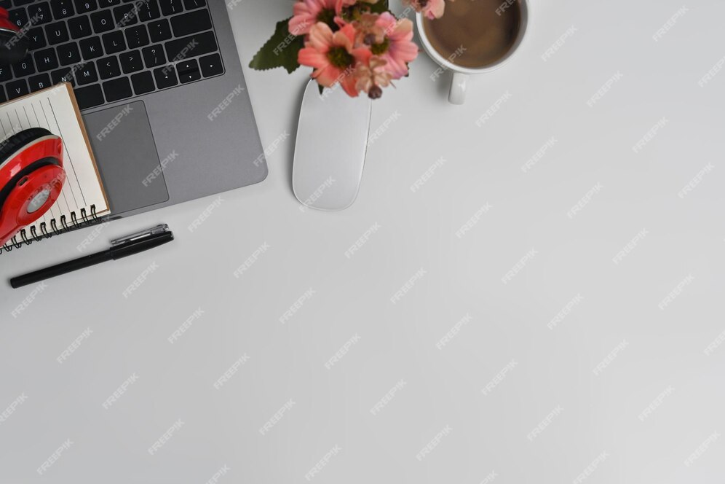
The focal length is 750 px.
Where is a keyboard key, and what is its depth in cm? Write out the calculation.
Pixel: (196, 40)
Edge pixels: (166, 51), (215, 41)
Apparent size = √((215 − 166)² + (51 − 41)²) = 50 px
Actual size ≈ 3.9 cm
Depth = focal length × actual size ÷ apparent size = 750 × 3.9 ÷ 50 = 58.5 cm
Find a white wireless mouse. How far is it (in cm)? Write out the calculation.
Pixel: (330, 148)
Edge pixels: (322, 209), (337, 87)
Apparent size = √((337 − 322)² + (209 − 87)²) = 123 px
Actual size ≈ 9.8 cm
Depth = focal length × actual size ÷ apparent size = 750 × 9.8 ÷ 123 = 59.8 cm
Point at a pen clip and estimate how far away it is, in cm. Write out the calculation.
Pixel: (140, 234)
Edge pixels: (111, 243), (168, 226)
Apparent size = √((168 − 111)² + (243 − 226)²) = 59 px
Actual size ≈ 4.9 cm
Depth = focal length × actual size ÷ apparent size = 750 × 4.9 ÷ 59 = 62.3 cm
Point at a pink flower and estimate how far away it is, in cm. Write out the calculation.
Pixel: (333, 56)
Edge pixels: (311, 28), (357, 95)
Apparent size = √((357 − 311)² + (95 − 28)²) = 81 px
Actual size ≈ 4.8 cm
Depth = focal length × actual size ÷ apparent size = 750 × 4.8 ÷ 81 = 44.4 cm
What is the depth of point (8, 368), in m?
0.622
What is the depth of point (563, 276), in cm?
62.2
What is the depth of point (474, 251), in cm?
62.0
